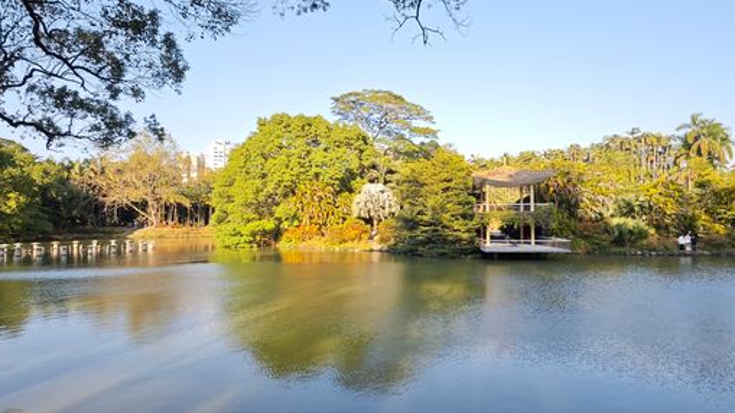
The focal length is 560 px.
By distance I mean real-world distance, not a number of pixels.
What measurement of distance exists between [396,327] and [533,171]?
14.7 meters

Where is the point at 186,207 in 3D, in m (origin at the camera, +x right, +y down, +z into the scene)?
(-15.86, 0.07, 49.13)

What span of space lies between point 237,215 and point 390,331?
847 inches

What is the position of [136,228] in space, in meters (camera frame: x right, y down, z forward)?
(-19.08, 1.86, 46.24)

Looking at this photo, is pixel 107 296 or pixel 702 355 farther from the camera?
pixel 107 296

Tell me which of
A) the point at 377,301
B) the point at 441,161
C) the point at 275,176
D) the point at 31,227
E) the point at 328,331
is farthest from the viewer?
the point at 31,227

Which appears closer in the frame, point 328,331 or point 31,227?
point 328,331

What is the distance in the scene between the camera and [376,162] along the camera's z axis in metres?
32.1

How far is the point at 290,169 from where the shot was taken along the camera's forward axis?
30.3m

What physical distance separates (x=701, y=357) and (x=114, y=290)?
15.4m

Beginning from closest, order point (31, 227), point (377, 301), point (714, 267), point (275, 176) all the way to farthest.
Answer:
point (377, 301), point (714, 267), point (275, 176), point (31, 227)

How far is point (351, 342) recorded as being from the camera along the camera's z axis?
10505mm

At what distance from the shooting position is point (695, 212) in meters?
25.7

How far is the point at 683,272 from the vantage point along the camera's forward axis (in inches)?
749

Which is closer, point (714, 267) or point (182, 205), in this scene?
point (714, 267)

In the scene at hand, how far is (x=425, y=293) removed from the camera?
50.9ft

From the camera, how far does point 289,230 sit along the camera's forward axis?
3160 cm

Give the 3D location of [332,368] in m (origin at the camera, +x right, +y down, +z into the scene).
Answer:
(-0.56, 2.63, 8.96)

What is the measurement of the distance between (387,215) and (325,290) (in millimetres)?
13084

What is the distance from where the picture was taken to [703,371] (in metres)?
8.53

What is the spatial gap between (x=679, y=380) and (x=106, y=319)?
11737 mm

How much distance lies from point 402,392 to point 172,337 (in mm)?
5634

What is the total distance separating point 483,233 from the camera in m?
27.2
